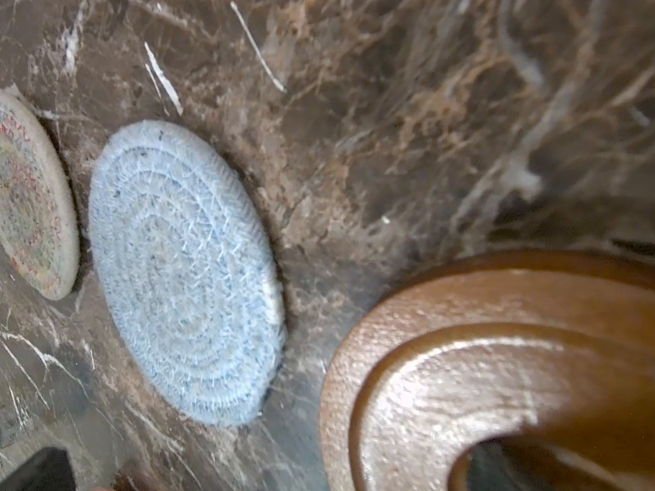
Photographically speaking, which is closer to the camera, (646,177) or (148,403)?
(646,177)

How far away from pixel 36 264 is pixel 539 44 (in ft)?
0.813

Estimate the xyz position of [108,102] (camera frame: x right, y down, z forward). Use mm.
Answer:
(-85, -52, 152)

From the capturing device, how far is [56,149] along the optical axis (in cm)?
18.4

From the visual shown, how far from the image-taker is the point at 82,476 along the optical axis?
0.956 ft

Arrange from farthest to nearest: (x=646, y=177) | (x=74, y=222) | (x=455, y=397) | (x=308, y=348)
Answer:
(x=74, y=222) → (x=308, y=348) → (x=455, y=397) → (x=646, y=177)

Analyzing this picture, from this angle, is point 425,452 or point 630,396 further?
point 425,452

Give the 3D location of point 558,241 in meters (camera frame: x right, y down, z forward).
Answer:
(0.042, -0.001, 0.085)

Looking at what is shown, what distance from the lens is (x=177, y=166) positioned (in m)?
0.130

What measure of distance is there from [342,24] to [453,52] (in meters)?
0.026

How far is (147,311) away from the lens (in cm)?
16.4

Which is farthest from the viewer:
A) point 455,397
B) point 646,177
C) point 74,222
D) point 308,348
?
point 74,222

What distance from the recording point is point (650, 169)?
76mm

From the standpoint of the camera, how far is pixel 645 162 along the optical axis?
0.076 m

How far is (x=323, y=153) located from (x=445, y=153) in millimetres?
30

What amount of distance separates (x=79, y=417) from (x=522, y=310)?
28.3cm

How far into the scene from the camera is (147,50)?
0.132m

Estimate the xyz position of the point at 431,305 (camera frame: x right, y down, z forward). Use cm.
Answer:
(2.1, 1.1, 9.2)

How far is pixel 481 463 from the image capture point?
9.7 centimetres

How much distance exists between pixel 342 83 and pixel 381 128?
0.046 feet

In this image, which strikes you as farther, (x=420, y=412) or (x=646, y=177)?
(x=420, y=412)

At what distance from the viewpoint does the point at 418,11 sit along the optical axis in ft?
0.284

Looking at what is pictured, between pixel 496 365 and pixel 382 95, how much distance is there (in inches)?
2.26
